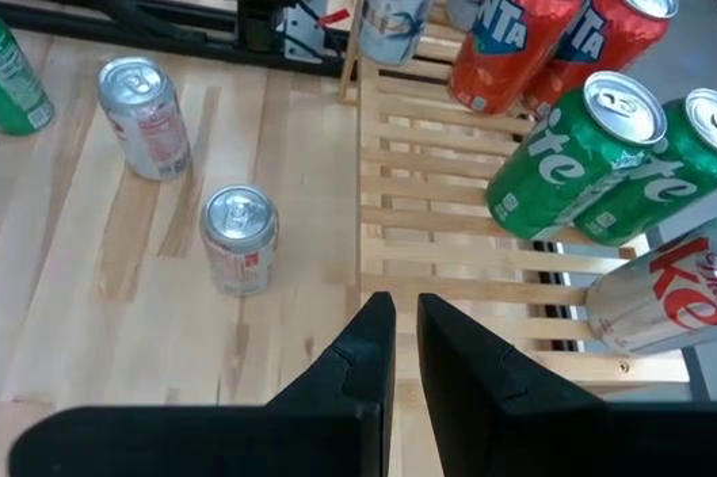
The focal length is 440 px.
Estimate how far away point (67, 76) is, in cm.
51.3
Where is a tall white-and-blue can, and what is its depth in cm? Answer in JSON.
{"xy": [389, 25], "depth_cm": 33.1}
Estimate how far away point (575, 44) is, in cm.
34.4
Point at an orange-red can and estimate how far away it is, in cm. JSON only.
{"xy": [518, 27], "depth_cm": 31.1}
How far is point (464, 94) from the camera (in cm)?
38.0
